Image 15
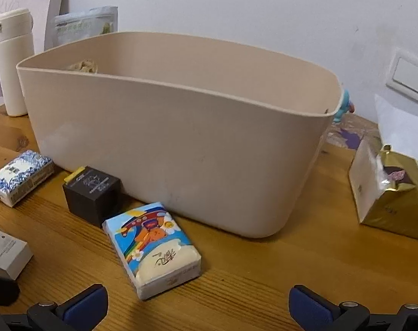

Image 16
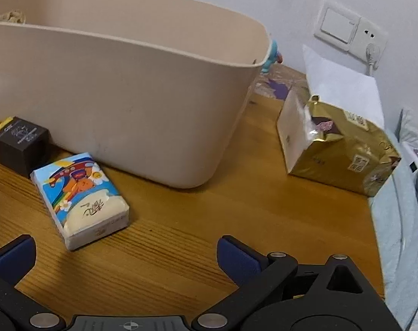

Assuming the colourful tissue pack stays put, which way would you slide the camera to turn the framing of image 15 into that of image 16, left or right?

Right.

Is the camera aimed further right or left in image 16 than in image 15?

Right.

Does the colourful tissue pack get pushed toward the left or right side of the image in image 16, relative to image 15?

Left.

